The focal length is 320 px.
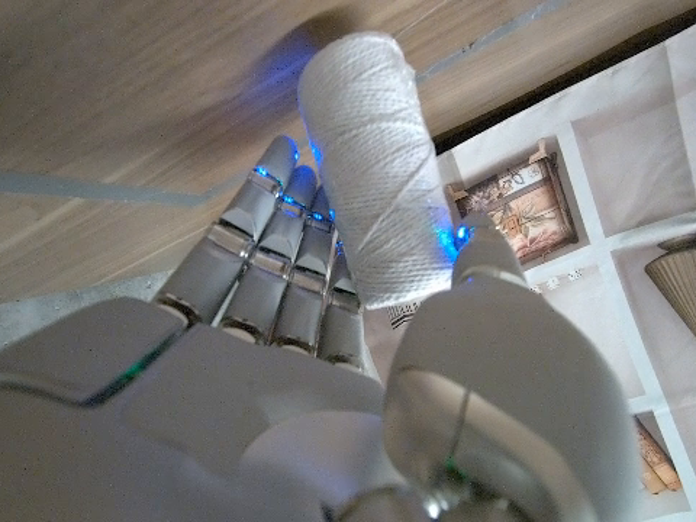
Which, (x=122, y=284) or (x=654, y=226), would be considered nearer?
(x=654, y=226)

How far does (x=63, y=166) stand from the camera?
153 mm

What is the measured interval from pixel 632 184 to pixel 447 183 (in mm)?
220

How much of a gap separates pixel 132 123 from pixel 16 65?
0.156ft

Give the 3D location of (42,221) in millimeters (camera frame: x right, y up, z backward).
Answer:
(-182, 22, -195)

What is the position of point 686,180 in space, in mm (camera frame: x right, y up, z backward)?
(390, 85, -367)

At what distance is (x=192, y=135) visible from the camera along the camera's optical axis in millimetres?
175

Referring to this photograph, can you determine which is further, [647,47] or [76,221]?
[647,47]

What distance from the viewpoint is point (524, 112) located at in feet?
1.295

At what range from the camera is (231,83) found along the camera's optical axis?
0.147 metres

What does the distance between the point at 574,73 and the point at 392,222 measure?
0.421 meters

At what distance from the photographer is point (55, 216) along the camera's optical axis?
0.643 ft

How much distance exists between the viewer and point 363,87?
0.119m

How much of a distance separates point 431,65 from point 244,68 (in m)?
0.133

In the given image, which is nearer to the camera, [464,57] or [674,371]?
[464,57]

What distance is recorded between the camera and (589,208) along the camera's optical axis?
404 mm

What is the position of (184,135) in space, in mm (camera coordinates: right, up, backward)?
(-85, 61, -171)

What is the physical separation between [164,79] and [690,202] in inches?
20.72

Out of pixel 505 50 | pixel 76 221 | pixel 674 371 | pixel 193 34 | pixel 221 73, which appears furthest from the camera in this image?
pixel 674 371

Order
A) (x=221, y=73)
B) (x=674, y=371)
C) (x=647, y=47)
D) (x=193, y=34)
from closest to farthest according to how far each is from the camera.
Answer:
1. (x=193, y=34)
2. (x=221, y=73)
3. (x=647, y=47)
4. (x=674, y=371)

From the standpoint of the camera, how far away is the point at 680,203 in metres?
0.372

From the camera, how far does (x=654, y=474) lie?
420 mm

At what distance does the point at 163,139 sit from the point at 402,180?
0.129m
